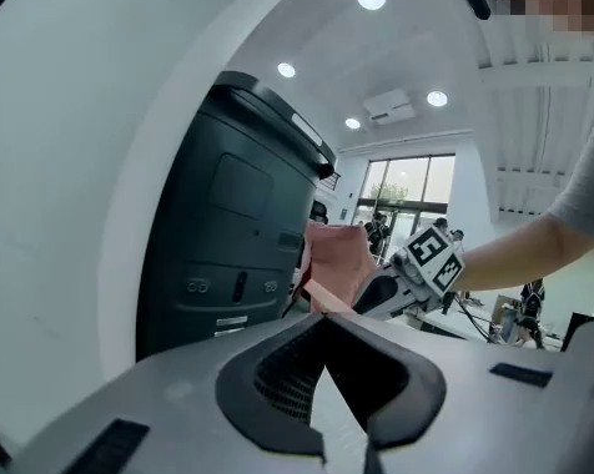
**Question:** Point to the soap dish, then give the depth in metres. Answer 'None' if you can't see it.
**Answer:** None

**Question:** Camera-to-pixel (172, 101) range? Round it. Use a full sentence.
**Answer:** Pixel (172, 101) appears at a camera distance of 0.2 m.

